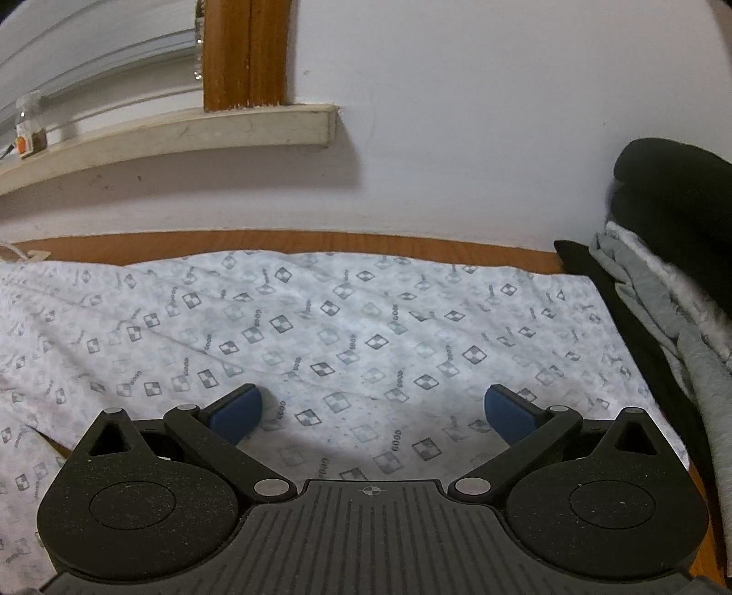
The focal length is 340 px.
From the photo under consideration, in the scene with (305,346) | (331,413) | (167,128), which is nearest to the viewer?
(331,413)

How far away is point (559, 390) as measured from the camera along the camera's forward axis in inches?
6.46

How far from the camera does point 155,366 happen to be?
0.499 feet

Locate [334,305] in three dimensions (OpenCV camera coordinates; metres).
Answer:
(-0.022, 0.000, 0.194)

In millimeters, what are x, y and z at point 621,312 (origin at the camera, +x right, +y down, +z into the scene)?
(193, 4, 219)

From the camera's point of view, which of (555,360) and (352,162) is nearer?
(555,360)

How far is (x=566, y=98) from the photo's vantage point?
0.226m

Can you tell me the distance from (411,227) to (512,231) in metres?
0.099

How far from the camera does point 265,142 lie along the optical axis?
0.219 metres

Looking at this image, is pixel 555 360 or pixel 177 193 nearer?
pixel 555 360

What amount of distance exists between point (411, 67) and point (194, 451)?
0.903ft

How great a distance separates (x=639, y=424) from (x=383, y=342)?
0.426 ft

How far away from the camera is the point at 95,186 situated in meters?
0.254

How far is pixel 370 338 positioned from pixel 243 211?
0.189 m

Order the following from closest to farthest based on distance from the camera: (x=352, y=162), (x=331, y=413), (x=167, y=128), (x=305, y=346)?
(x=331, y=413)
(x=305, y=346)
(x=167, y=128)
(x=352, y=162)

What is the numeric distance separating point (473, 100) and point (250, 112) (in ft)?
0.570

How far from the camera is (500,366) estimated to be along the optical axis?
17.1 centimetres

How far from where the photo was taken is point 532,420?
9.3cm

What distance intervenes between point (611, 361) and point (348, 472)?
0.176 m

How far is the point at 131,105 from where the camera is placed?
0.928 feet

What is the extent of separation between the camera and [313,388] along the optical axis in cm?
15.7

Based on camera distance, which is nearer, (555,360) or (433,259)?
(555,360)

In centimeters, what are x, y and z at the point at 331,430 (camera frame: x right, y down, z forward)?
(-1.9, 5.3, 14.0)
